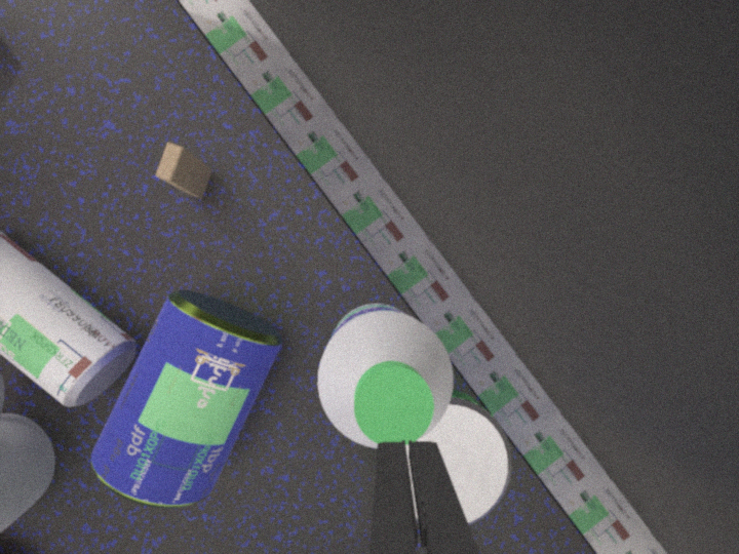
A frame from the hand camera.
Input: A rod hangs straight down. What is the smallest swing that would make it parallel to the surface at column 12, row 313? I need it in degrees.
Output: 75 deg.
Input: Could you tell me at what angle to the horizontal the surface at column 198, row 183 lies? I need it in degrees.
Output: 90 deg.
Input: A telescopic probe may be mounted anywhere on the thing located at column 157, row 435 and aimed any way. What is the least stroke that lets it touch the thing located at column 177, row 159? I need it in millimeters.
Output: 64 millimeters.
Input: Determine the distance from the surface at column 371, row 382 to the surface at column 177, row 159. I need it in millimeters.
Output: 184 millimeters.
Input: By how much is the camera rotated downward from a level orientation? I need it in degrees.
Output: 88 deg.
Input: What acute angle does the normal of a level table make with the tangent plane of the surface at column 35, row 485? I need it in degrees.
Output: 6 deg.
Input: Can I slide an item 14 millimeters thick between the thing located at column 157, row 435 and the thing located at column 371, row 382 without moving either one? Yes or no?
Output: Yes.
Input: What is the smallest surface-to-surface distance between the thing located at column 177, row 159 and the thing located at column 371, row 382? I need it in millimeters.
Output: 131 millimeters.
